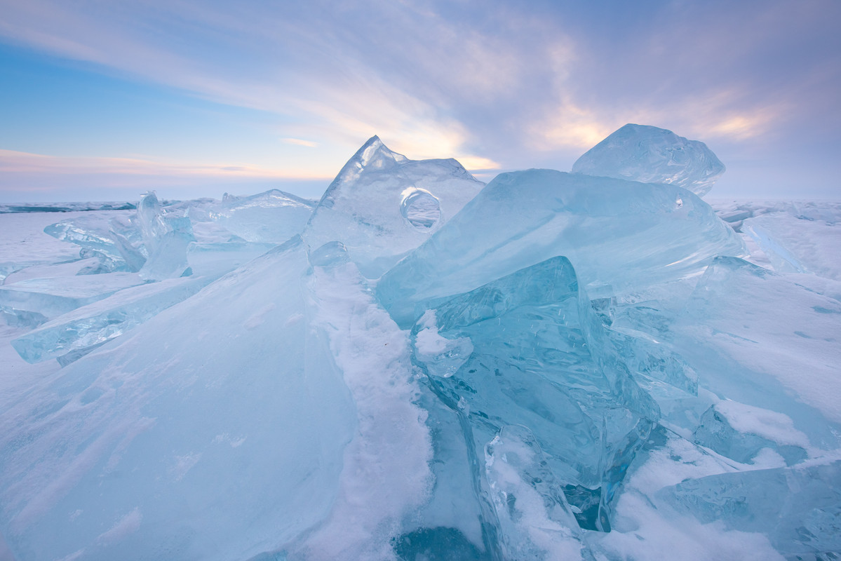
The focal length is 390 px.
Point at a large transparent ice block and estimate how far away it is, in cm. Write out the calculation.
Location: (569, 228)
Edges: (379, 281), (720, 220)
Span in the image = √((720 - 379)² + (281 - 220)²) = 346 px
Actual span ≈ 120.0 cm
Depth = focal length × actual span / span in the image = 390 × 120.0 / 346 = 135.3 cm
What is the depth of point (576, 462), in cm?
98.2
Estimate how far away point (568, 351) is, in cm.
113.1
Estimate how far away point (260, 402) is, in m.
1.009
